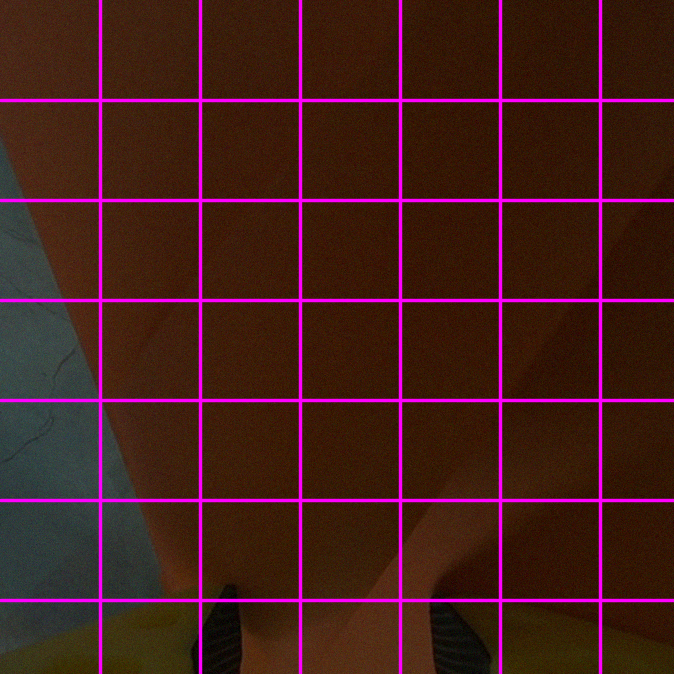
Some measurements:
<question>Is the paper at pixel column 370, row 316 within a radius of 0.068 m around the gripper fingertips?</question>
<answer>Yes</answer>
